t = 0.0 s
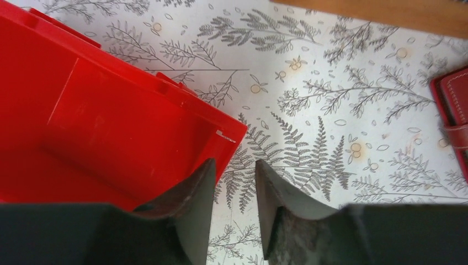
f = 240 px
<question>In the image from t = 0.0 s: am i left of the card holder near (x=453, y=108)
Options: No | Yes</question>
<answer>Yes</answer>
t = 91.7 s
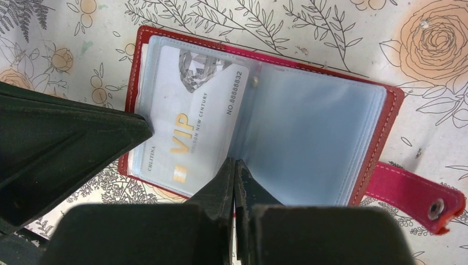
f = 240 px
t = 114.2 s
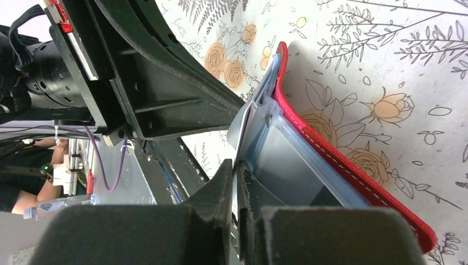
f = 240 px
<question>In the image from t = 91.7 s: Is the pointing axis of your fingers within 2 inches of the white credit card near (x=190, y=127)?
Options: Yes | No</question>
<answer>Yes</answer>
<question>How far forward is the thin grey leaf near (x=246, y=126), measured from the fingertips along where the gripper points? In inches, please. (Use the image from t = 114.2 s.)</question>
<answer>0.3 inches</answer>
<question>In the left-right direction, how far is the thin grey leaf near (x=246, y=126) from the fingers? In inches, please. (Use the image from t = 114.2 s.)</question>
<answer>right: 0.3 inches</answer>
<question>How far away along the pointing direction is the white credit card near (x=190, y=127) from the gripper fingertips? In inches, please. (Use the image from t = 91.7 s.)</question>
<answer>0.7 inches</answer>
